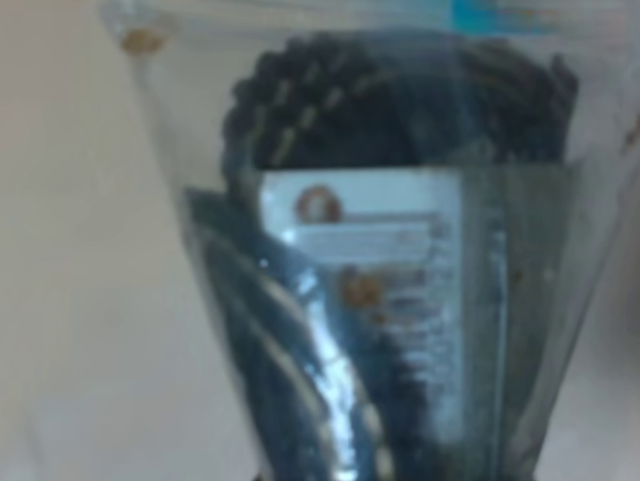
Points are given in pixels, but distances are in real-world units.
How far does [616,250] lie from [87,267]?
17.5 cm

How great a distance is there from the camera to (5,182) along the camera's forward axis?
29.0 cm

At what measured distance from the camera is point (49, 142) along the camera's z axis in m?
0.289

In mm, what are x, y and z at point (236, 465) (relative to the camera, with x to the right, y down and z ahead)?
(-28, 76, 297)

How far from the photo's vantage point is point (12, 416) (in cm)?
29.7

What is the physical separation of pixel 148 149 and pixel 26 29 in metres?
0.053

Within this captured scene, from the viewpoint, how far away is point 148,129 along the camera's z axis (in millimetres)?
288

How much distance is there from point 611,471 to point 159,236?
0.170 m

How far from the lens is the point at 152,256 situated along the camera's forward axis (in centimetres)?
29.1

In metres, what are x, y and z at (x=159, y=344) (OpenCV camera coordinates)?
(-0.053, 0.035, 0.294)

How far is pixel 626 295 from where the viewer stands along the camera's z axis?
11.41 inches

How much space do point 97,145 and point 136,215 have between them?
0.026m

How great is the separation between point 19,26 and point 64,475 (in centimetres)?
14.8

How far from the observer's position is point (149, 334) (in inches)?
11.55

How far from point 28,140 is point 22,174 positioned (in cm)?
1.1

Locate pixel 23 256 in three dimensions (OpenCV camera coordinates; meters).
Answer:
(-0.097, 0.005, 0.292)

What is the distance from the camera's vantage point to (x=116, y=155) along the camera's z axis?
0.947ft

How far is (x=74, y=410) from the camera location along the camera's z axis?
0.296 meters
